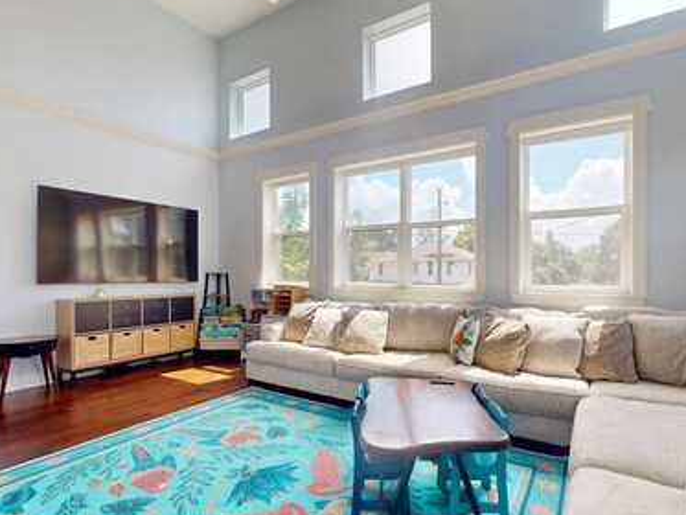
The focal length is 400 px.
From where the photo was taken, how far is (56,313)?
14.6 feet

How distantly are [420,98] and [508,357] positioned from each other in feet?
8.87

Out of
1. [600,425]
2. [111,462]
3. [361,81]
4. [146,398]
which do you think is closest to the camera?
[600,425]

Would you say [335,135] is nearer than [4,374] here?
No

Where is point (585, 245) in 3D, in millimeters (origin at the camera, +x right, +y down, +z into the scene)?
(2056, -95, 3279)

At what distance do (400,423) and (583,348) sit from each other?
63.9 inches

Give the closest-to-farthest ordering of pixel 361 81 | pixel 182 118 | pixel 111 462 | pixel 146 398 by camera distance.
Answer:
pixel 111 462 → pixel 146 398 → pixel 361 81 → pixel 182 118

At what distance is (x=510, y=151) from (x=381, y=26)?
2.16 meters

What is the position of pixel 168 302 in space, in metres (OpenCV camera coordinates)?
(-2.12, 0.57, 5.11)

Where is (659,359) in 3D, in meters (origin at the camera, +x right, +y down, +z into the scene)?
(2.02, 0.65, 2.41)

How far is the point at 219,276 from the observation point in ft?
19.1

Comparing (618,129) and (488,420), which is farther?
(618,129)

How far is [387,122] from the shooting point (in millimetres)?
4359

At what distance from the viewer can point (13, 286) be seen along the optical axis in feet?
13.7

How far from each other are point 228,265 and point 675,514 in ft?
17.9

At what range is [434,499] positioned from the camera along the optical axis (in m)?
1.99

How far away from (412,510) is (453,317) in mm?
1810

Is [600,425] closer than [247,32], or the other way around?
[600,425]

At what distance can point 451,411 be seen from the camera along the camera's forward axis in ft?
6.40

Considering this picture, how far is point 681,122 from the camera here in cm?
286

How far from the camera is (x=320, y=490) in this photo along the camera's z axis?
2104mm

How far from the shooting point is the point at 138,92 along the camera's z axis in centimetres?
520

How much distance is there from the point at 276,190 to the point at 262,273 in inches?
44.2
